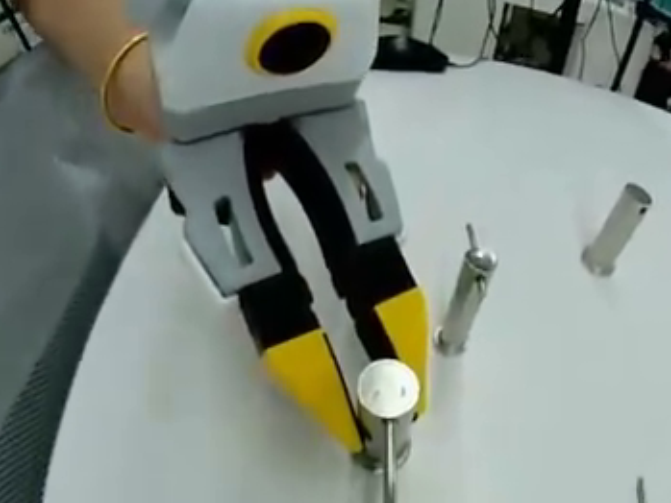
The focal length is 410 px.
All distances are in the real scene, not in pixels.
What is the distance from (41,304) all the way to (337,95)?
0.23 metres

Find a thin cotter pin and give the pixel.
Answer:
(389, 480)

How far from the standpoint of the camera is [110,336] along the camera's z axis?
207mm

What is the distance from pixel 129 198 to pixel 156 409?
0.18m

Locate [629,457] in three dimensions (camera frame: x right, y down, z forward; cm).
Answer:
(14.7, 9.6, 14.4)

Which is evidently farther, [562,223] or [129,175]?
[129,175]

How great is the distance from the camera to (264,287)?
0.13 metres

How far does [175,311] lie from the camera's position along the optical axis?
0.710ft

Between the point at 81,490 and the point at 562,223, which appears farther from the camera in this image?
the point at 562,223

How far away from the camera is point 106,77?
172 mm

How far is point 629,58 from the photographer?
1.39 m

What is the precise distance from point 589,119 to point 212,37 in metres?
0.44

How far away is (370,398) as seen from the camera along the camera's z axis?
113 millimetres

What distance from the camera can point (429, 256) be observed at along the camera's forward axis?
0.24 m

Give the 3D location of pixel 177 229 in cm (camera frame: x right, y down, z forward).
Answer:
(-10.7, -1.9, 26.4)

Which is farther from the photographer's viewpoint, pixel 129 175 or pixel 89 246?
pixel 129 175

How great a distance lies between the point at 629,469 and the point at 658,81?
2.28 m

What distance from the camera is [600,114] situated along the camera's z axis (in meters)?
0.40
